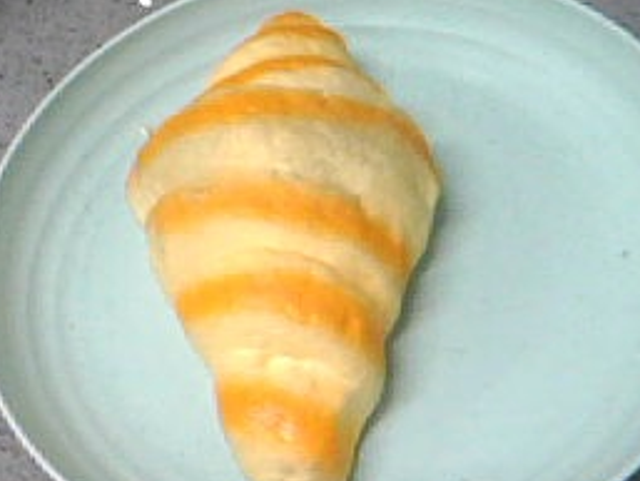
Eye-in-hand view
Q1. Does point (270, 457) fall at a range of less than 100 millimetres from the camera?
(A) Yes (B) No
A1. B

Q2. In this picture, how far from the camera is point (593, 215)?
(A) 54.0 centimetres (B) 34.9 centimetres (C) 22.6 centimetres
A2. B

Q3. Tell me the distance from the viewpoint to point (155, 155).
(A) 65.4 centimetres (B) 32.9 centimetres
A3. B

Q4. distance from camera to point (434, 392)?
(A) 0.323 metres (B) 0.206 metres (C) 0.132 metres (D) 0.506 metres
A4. A

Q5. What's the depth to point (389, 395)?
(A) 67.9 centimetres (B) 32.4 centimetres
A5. B

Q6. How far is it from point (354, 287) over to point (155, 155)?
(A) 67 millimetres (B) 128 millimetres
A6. A

